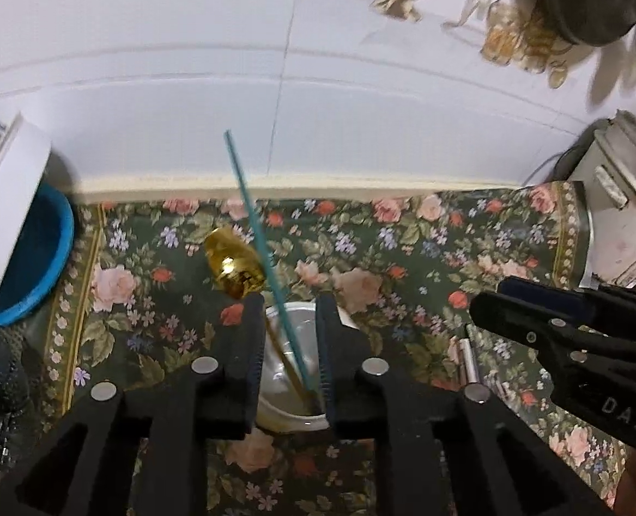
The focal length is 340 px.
Q: Pixel <535, 299> is how far from the camera? Give it in millimetres.
A: 152
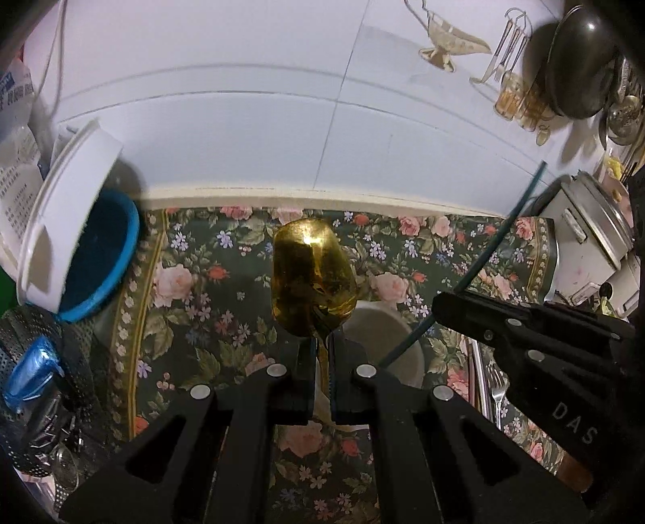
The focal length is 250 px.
Q: Pixel <381, 261> is how far from the camera? Give it in millimetres.
A: 334
